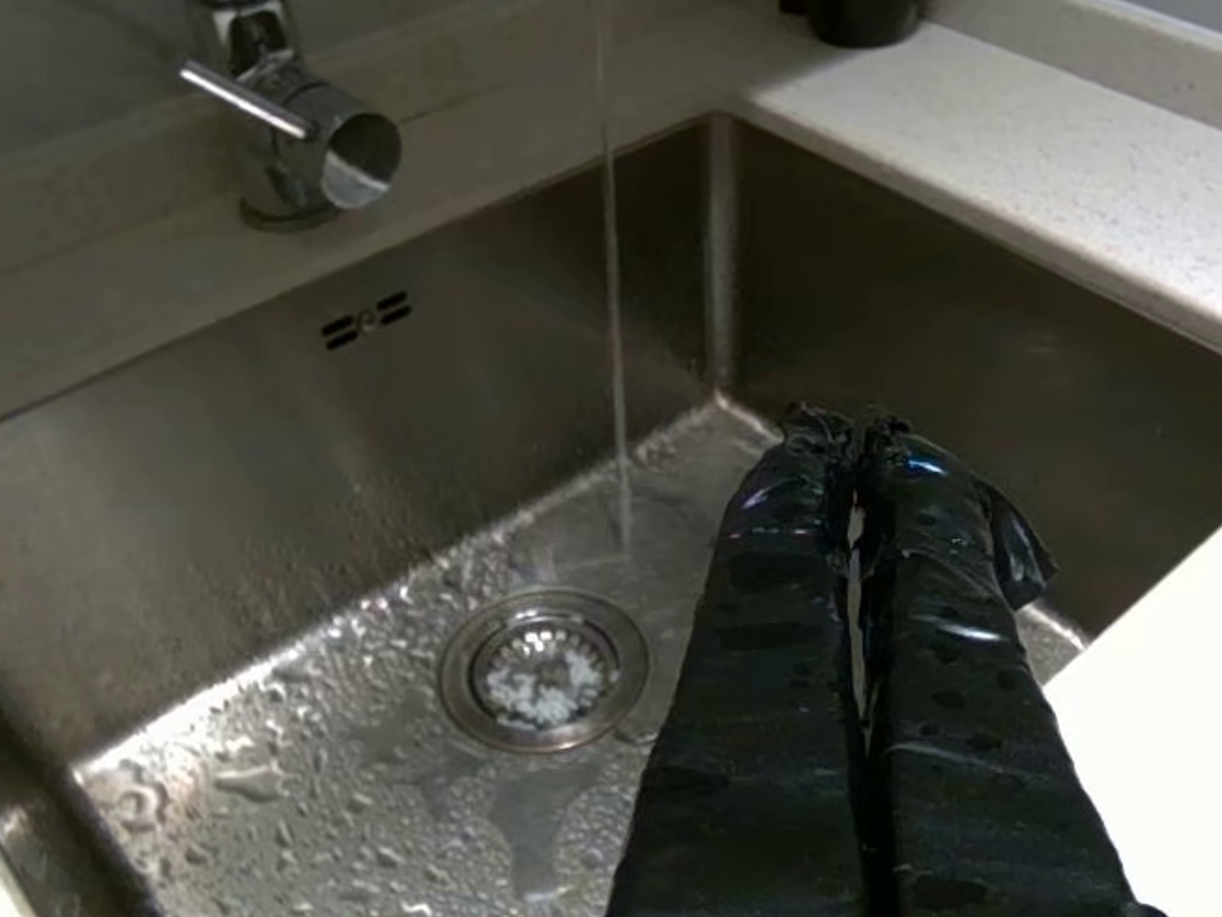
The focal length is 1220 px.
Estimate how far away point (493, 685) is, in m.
0.673
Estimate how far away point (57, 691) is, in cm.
59.6
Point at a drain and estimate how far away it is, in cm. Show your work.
Pixel: (543, 663)
Opposite edges: (440, 670), (646, 670)
Size in pixels = 646 − 440 = 206 px
Real size ≈ 11.4 cm
Depth = focal length × real size / size in pixels = 1220 × 11.4 / 206 = 67.5 cm
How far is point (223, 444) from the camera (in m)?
0.597
